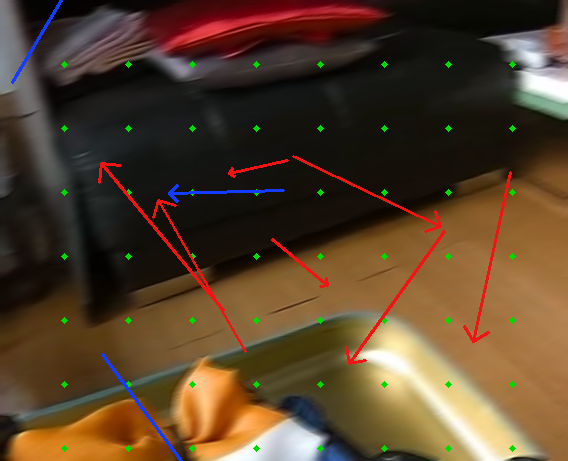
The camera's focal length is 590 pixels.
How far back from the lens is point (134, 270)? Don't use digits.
One hundred three centimetres.

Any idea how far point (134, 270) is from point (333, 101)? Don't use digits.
Forty-seven centimetres.

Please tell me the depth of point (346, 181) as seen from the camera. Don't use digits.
One hundred thirteen centimetres.

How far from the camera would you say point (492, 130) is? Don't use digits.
One hundred twenty-five centimetres.

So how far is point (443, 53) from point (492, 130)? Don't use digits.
Twenty-one centimetres.

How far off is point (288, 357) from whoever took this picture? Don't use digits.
Thirty-two centimetres.

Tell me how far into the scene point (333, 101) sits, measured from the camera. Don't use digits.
One hundred five centimetres.

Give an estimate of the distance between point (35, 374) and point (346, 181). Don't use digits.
Sixty-seven centimetres.

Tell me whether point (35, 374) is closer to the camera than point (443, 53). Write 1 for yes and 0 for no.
1

